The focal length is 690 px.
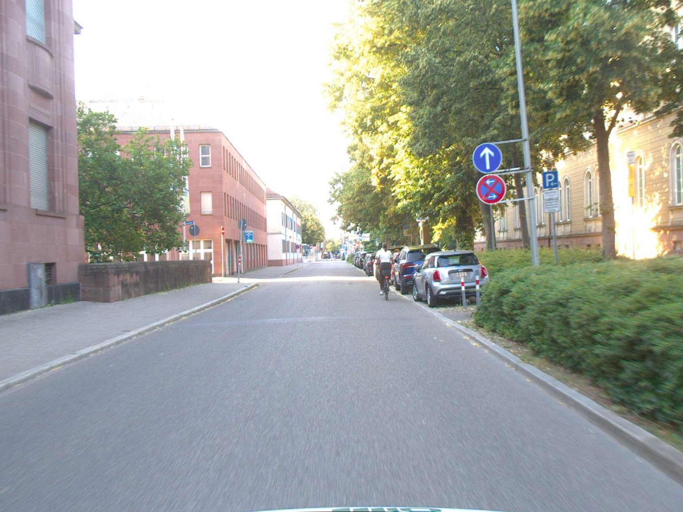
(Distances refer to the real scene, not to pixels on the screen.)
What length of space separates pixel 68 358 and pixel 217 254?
118 feet

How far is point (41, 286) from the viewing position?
57.8ft

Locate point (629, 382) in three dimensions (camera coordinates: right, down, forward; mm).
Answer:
(2788, 1163, 6647)

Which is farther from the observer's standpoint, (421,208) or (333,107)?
(333,107)

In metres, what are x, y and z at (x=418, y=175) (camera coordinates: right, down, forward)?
(3.94, -3.91, 35.07)

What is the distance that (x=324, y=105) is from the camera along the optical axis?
38824 millimetres

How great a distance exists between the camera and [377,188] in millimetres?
46613

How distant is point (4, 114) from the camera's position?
1640 centimetres

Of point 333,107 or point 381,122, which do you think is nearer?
point 381,122

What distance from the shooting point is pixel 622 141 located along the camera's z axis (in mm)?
44006

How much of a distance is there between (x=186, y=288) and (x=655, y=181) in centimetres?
2744

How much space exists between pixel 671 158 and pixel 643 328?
35.8 meters

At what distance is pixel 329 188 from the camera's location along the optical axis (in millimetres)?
66727

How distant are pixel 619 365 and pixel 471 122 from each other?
18.5 meters

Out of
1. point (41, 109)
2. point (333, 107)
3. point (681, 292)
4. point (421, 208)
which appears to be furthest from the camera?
point (333, 107)

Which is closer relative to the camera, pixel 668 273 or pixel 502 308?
pixel 668 273

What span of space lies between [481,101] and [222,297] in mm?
11390

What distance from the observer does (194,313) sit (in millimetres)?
19302

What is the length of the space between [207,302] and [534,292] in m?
14.3

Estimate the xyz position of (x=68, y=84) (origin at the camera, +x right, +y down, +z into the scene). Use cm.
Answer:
(-796, -476, 2015)

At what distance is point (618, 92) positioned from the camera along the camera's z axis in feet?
47.3

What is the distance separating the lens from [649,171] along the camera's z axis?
40418 millimetres

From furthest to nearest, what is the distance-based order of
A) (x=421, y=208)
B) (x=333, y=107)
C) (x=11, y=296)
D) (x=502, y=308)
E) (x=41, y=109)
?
(x=333, y=107) > (x=421, y=208) > (x=41, y=109) > (x=11, y=296) > (x=502, y=308)
